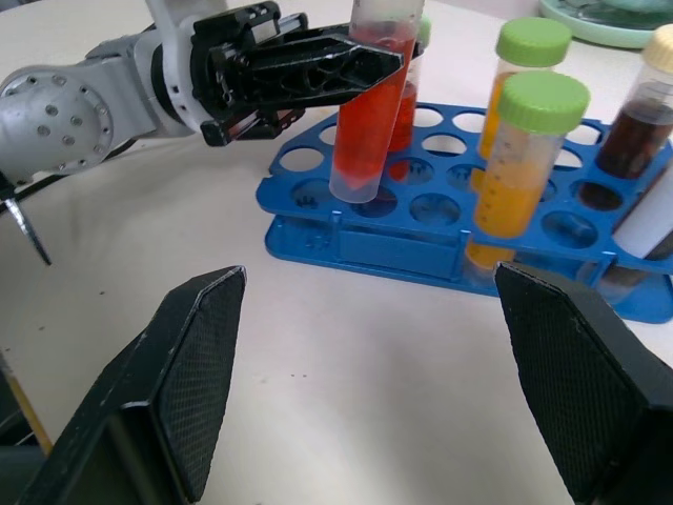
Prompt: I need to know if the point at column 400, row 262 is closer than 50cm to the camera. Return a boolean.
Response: true

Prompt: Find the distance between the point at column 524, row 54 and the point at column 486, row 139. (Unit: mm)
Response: 55

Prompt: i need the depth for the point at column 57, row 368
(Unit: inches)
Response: 8.5

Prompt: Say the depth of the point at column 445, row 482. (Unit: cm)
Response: 16.9

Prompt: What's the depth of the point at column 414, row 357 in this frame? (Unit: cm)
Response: 20.8

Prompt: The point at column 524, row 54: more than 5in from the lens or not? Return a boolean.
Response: true

